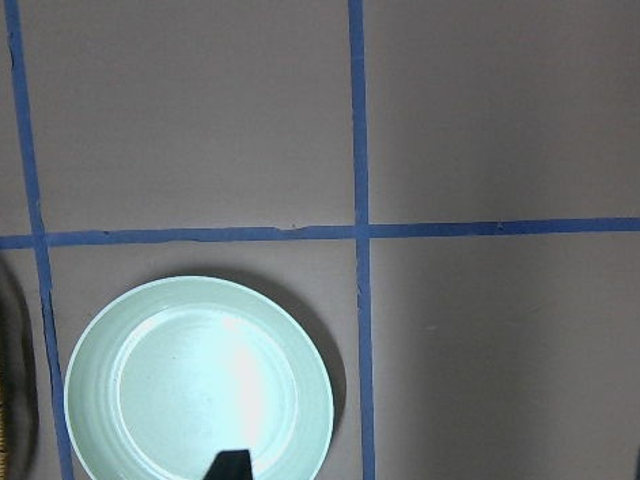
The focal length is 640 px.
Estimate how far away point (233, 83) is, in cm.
44.4
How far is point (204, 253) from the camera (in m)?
0.467
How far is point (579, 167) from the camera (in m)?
0.453
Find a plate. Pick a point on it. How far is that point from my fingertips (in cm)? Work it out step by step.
Where the fingertips would meet: pixel (442, 467), depth ≈ 15.9 cm
Plate: pixel (190, 369), depth ≈ 47.9 cm
Ahead = object depth − fingertip depth = 47.9 − 15.9 = 32.0 cm
Right of the fingertips ≈ -16.7 cm
Down from the fingertips ≈ 0.4 cm
Distance = √(ahead² + right² + down²) = √(32.0² + (-16.7)² + 0.4²) = 36.1 cm
